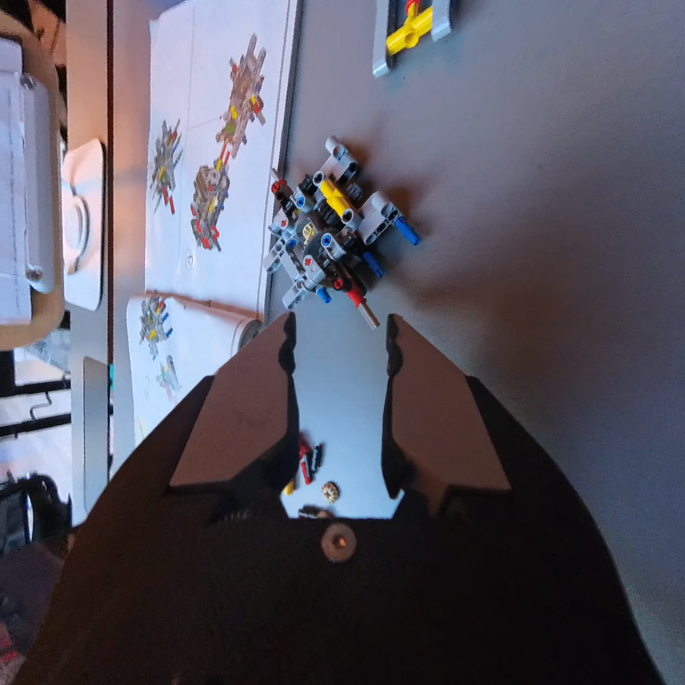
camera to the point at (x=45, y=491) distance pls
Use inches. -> 67.3 inches.
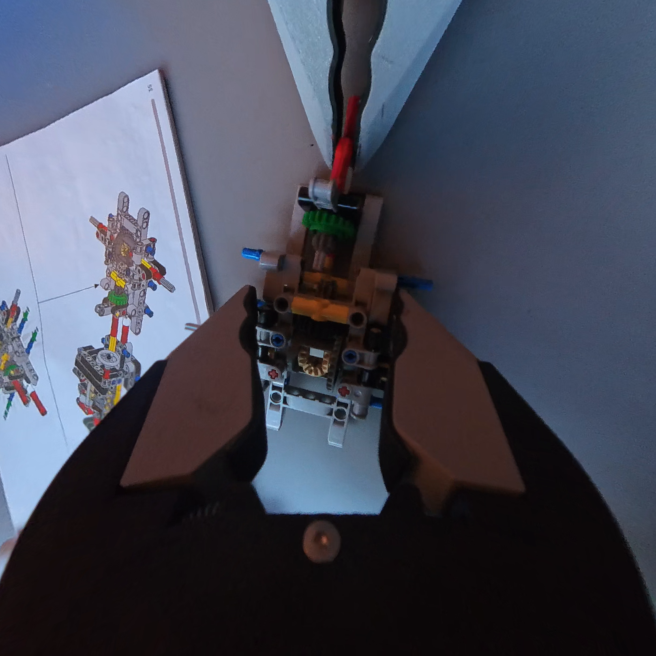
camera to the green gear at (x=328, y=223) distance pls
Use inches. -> 5.2 inches.
